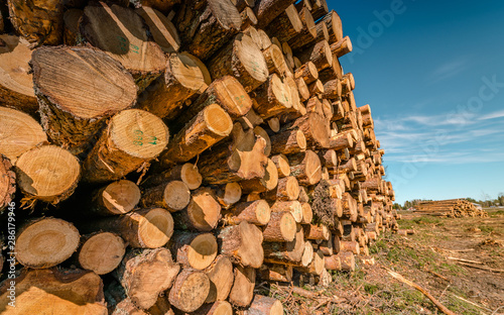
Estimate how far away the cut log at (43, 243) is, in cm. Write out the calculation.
Edges: (15, 242), (79, 242)
True size: about 38.3 cm
Size in the image = 79 - 15 = 64 px
Focal length: about 220 px
Distance = focal length * true size / size in the image = 220 * 38.3 / 64 = 131.7 cm
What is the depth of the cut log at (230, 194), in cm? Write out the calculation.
Edges: (228, 182), (228, 208)
True size: about 28.3 cm
Size in the image = 208 - 182 = 26 px
Distance = focal length * true size / size in the image = 220 * 28.3 / 26 = 239.5 cm
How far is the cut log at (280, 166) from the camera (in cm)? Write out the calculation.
Edges: (276, 154), (287, 176)
True size: about 30.7 cm
Size in the image = sqrt((287 - 276)^2 + (176 - 154)^2) = 25 px
Distance = focal length * true size / size in the image = 220 * 30.7 / 25 = 270.2 cm
